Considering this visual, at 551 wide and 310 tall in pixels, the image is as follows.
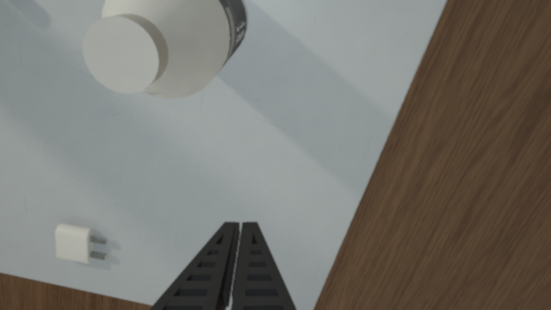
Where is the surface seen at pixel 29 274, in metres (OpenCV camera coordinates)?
(-0.290, 0.141, 0.432)

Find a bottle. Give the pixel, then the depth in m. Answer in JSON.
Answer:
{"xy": [144, 49], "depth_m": 0.143}

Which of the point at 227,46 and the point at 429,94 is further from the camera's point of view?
the point at 429,94

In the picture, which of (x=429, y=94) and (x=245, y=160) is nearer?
(x=245, y=160)

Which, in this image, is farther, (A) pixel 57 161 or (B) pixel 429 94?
(B) pixel 429 94

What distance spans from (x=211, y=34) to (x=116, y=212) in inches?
10.89

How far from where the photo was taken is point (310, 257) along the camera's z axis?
40.8 centimetres

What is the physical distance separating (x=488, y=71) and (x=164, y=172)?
111.9 centimetres

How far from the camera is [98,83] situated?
0.332m

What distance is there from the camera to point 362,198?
1338 millimetres

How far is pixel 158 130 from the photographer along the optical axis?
1.145 feet

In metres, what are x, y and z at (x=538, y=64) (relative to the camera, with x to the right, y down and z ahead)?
(0.803, -0.277, 1.117)

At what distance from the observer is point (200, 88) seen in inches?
7.95

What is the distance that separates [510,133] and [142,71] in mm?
1352

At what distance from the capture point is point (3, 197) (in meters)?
0.387

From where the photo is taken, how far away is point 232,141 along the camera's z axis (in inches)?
13.83

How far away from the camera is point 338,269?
4.860 feet

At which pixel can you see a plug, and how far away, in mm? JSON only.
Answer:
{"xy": [77, 244], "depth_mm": 391}

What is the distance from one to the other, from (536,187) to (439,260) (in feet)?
1.433
